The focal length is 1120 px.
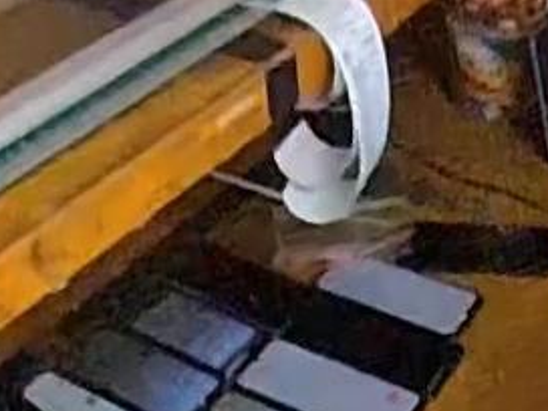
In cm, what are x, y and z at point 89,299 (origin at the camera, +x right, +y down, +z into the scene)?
(-18.4, 9.3, 112.7)

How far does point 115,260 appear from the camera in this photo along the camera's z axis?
1161 mm

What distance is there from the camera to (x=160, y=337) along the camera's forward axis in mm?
1105

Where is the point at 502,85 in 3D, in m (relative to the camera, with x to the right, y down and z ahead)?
(0.286, -0.150, 1.397)

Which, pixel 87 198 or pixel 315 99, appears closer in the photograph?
pixel 87 198

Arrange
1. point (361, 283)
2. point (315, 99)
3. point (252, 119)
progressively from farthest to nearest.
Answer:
point (361, 283)
point (315, 99)
point (252, 119)

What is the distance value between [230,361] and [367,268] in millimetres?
181

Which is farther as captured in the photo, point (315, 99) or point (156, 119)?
point (315, 99)

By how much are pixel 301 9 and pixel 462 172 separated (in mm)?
515

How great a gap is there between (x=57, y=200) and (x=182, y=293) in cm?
54.5

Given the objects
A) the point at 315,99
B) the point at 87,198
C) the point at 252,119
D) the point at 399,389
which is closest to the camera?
the point at 87,198

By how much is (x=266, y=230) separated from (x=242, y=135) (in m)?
0.50

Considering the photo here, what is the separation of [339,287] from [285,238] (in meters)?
0.10

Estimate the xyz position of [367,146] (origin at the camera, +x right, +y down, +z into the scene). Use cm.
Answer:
(7.0, -4.5, 84.1)

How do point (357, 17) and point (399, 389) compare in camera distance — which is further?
point (399, 389)

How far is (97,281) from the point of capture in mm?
1142

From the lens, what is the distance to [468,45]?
4.590ft

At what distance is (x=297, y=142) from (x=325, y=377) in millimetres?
274

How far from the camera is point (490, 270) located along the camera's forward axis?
1.14 metres

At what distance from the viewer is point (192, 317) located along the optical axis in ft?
3.71

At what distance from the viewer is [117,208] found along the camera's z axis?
0.66 m

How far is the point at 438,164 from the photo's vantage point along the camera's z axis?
50.47 inches

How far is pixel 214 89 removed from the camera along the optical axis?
0.72m
